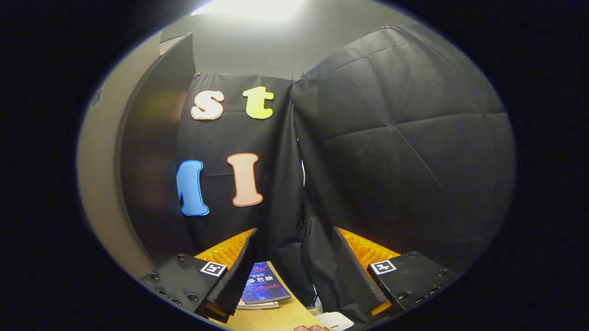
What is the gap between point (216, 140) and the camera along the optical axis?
2.155ft

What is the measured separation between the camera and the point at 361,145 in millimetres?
447

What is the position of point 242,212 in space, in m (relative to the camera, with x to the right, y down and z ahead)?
(-0.273, 0.257, 0.698)

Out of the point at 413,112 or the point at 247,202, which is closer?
the point at 413,112

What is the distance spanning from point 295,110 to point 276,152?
322 millimetres

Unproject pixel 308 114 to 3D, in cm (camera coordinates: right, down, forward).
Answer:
(6.4, -31.2, 70.1)

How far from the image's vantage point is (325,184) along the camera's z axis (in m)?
0.618

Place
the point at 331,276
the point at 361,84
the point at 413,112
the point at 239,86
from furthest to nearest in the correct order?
the point at 239,86 > the point at 331,276 > the point at 361,84 > the point at 413,112

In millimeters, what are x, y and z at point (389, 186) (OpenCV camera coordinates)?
(277, 60, 369)

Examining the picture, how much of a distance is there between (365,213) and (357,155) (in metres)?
0.230

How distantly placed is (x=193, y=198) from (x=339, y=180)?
24.98 inches

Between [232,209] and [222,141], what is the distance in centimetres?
39.5

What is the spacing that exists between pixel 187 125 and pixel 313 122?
62.5cm

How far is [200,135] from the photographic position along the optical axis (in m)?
0.606

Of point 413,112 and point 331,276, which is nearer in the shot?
point 413,112

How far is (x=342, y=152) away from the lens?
1.707 feet

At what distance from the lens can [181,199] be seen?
0.494 metres

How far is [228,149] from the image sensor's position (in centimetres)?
68.8

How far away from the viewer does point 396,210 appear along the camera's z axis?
34.5cm

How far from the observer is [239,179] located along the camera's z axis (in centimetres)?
70.0

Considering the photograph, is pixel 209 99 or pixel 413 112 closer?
pixel 413 112

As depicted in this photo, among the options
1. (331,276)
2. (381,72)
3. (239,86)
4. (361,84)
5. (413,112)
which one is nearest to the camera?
(413,112)

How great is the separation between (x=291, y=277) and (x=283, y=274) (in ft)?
0.186
